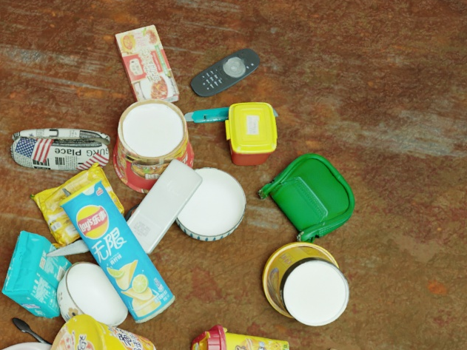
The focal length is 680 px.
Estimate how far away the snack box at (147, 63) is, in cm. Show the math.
Edges: (143, 26), (169, 102)
Actual size parallel to the image plane ≈ 14.1 cm
Size in pixels = √((169 - 143)² + (102 - 26)²) = 80 px
Depth = focal length · actual size / size in pixels = 680 · 14.1 / 80 = 119.8 cm
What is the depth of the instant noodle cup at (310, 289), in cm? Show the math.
Edges: (261, 283), (348, 283)
Actual size parallel to the image plane ≈ 12.7 cm
Size in pixels = 348 - 261 = 87 px
Depth = focal length · actual size / size in pixels = 680 · 12.7 / 87 = 99.3 cm
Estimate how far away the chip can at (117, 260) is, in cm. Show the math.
Edges: (80, 192), (157, 315)
Actual size parallel to the image plane ≈ 21.1 cm
Size in pixels = √((157 - 80)² + (315 - 192)²) = 145 px
Depth = focal length · actual size / size in pixels = 680 · 21.1 / 145 = 99.0 cm
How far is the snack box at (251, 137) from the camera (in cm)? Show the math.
Edges: (251, 102), (251, 165)
Actual size parallel to the image plane ≈ 10.5 cm
Size in pixels = 165 - 102 = 63 px
Depth = focal length · actual size / size in pixels = 680 · 10.5 / 63 = 113.3 cm
